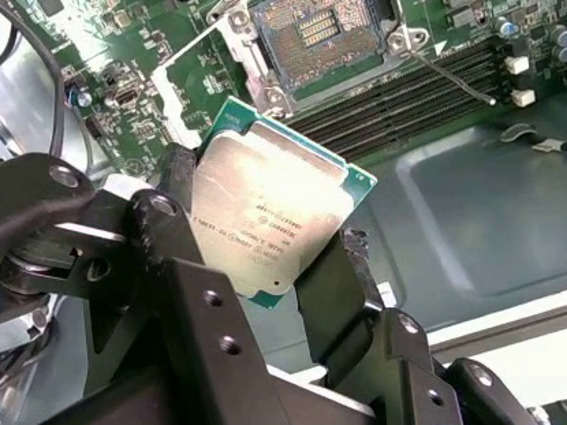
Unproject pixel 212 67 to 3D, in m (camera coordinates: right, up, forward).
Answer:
(-0.040, 0.080, 0.301)

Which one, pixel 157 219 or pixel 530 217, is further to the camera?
pixel 530 217

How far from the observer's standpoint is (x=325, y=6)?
28.7cm

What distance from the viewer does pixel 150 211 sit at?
0.360ft

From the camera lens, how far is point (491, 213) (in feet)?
0.910

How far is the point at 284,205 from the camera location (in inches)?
5.68

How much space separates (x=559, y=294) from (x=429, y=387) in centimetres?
13.5

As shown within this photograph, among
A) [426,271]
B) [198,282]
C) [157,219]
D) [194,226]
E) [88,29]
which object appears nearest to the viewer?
[198,282]

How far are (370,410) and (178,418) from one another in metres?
0.040

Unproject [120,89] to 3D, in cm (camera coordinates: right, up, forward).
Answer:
(-9.2, 7.0, 30.1)

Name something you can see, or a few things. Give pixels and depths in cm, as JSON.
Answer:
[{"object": "cpu", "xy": [269, 212], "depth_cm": 14.4}]

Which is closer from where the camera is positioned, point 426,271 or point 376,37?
point 426,271

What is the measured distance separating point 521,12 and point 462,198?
10.0 cm

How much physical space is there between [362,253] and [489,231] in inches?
5.57

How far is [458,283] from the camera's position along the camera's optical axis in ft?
0.805

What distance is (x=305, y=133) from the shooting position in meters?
0.326

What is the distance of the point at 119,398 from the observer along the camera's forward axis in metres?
0.068

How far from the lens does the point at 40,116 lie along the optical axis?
32.1 cm
